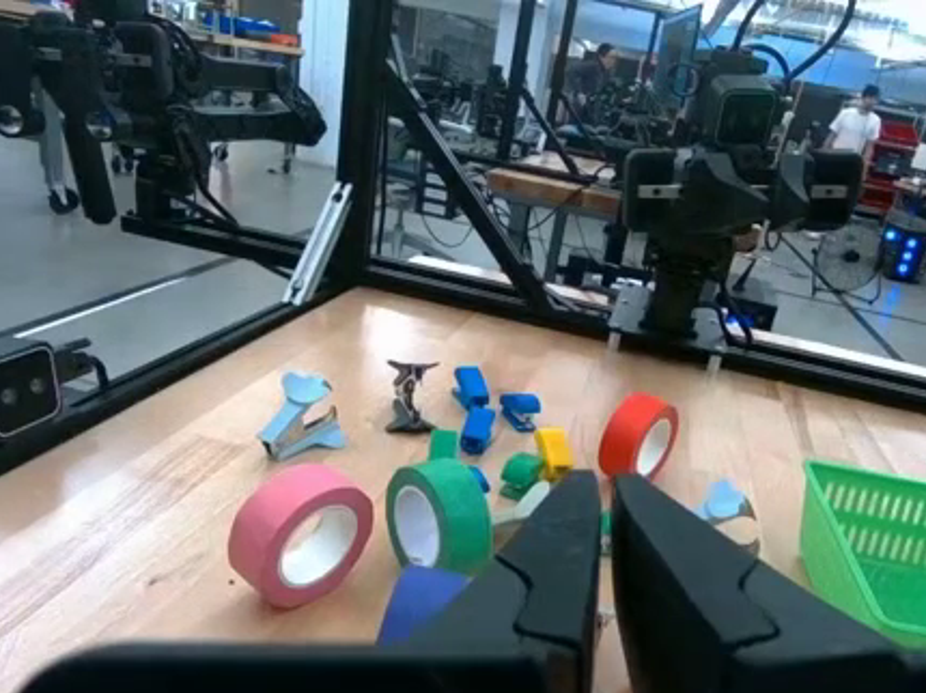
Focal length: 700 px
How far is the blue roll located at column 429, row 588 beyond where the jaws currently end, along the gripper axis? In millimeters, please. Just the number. 123
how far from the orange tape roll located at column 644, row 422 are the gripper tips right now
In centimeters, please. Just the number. 34.5
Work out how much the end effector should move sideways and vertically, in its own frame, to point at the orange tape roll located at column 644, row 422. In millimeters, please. right by 53 / down by 123
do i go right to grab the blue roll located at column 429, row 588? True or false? False
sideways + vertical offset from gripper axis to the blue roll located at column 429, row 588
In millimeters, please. left by 54 / down by 107
